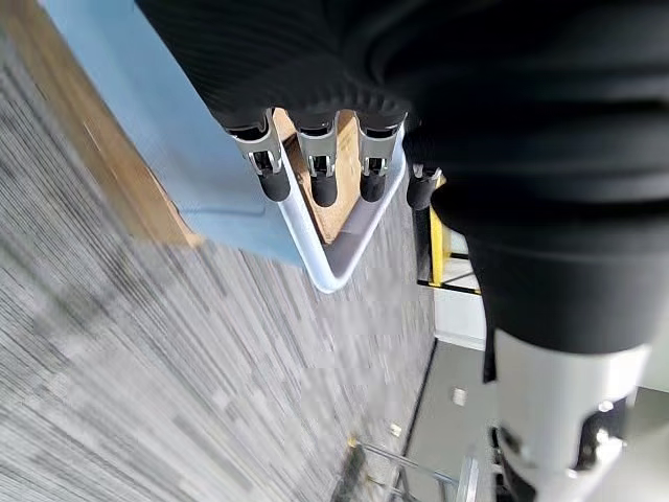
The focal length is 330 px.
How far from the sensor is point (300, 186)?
0.413 meters

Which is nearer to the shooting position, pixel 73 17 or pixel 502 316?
pixel 502 316

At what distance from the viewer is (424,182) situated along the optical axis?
0.161 m

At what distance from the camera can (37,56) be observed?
43.2cm

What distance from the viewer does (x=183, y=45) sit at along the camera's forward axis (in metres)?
0.072

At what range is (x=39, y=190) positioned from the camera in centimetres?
49.8

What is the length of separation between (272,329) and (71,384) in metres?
0.518

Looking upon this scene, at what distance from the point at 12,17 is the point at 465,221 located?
65.1 cm

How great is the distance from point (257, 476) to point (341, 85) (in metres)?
1.252

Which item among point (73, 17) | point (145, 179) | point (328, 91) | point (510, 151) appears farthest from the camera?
point (145, 179)

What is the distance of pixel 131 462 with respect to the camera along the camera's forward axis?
2.278 ft

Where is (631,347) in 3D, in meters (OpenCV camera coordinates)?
(0.053, 0.014, 0.060)

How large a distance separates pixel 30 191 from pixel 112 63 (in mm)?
280

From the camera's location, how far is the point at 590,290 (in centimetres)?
5.5

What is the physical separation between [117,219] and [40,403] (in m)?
0.328

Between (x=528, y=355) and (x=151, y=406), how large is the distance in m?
0.835

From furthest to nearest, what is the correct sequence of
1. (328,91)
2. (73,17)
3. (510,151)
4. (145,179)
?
(145,179), (73,17), (328,91), (510,151)

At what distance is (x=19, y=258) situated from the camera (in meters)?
0.488

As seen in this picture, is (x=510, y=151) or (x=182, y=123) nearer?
(x=510, y=151)

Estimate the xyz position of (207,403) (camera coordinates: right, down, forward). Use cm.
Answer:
(-34.8, 34.3, 85.1)

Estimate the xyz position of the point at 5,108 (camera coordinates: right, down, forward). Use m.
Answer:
(-0.470, -0.228, 0.450)

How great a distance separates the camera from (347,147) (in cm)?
51.0

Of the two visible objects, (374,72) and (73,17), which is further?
(73,17)
